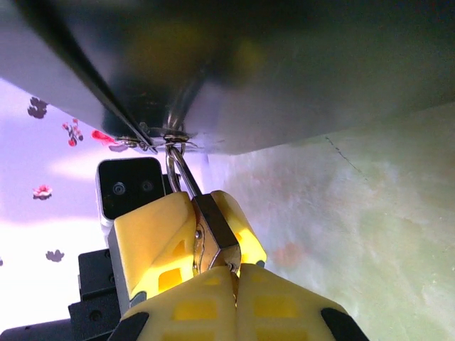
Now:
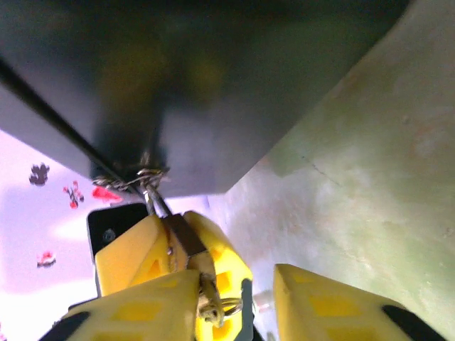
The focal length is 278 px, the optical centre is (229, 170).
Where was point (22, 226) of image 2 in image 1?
[19, 157]
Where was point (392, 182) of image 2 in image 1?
[422, 184]
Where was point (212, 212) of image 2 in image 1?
[211, 169]
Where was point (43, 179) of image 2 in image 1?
[41, 112]
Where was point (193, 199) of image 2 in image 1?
[193, 155]
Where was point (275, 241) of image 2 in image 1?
[277, 210]
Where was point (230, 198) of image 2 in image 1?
[234, 160]
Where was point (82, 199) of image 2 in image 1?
[81, 138]
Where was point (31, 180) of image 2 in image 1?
[30, 112]
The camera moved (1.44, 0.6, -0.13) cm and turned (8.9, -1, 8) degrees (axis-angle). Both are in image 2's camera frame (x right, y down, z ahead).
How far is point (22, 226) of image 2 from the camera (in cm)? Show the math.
Match in image 1: (19, 157)
Lens distortion: small
Corrected for the turn = (19, 157) rotated by (-8.9, 1, -8) degrees = (27, 229)
Parallax in x = 27 − 22 = 5 px, too small to triangulate
Depth ≈ 67.8 cm
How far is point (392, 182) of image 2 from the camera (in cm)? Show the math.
Match in image 1: (422, 184)
Lens distortion: small
Corrected for the turn = (422, 184) rotated by (-8.9, 1, -8) degrees = (435, 200)
Parallax in x = 435 − 392 = 43 px
Pixels from centre = 435 − 229 = 206 px
Depth = (focal length × move right − pixels from centre × move ahead) / parallax = (278 × 1.44 − 206 × (-0.13)) / 43 = (400.32 − (-26.78)) / 43 = 427.1 / 43 = 9.9 cm
